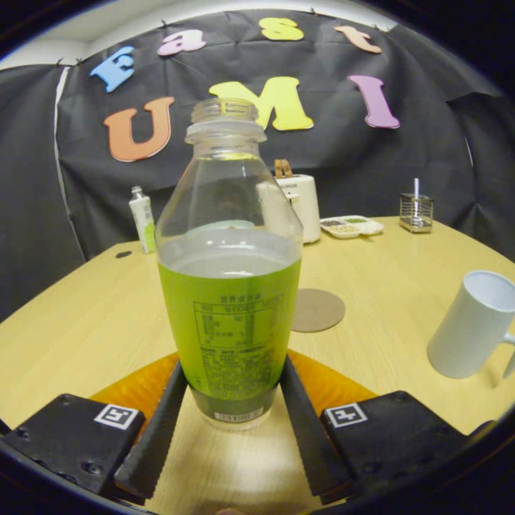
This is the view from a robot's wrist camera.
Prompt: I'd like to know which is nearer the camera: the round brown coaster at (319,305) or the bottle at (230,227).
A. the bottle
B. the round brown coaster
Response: A.

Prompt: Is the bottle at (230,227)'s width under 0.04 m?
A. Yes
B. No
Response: B.

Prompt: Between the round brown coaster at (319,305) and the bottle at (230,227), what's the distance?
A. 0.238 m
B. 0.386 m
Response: A.

